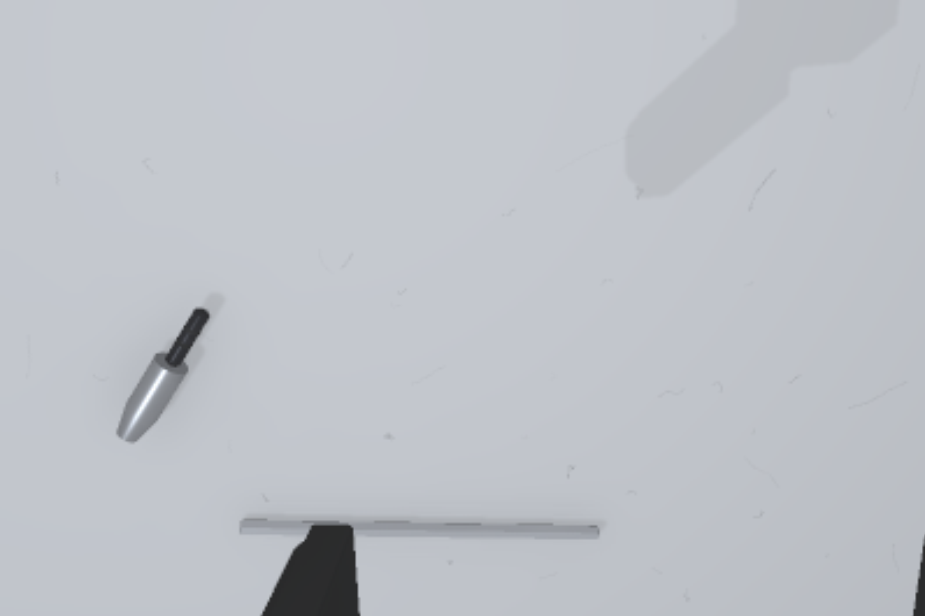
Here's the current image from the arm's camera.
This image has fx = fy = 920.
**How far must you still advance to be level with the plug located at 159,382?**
That'd be 2.6 inches.

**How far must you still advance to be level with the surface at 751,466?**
That'd be 3.7 inches.

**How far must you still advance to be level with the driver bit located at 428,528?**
That'd be 3.1 inches.

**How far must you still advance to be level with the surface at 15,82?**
That'd be 2.7 inches.

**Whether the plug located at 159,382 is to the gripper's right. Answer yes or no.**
no

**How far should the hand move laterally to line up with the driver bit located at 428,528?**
Best guess: 1.7 inches to the left.

